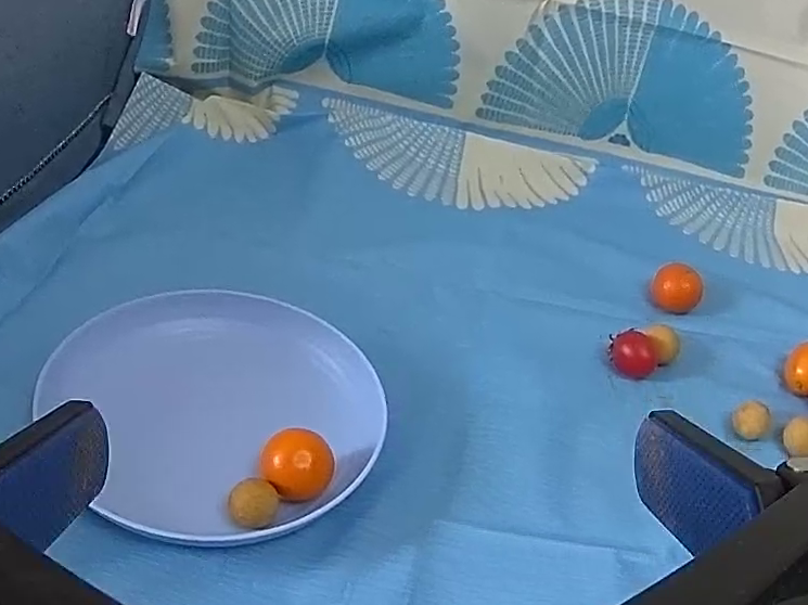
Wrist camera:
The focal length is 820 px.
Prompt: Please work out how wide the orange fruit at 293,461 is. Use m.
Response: I'd say 0.037 m.

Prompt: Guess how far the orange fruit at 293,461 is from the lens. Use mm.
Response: That's 389 mm.

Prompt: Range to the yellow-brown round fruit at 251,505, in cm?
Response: That's 37.4 cm.

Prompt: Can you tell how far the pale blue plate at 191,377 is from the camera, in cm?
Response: Its depth is about 46.6 cm.

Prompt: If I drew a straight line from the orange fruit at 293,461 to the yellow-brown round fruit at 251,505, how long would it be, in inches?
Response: I'd say 1.2 in.

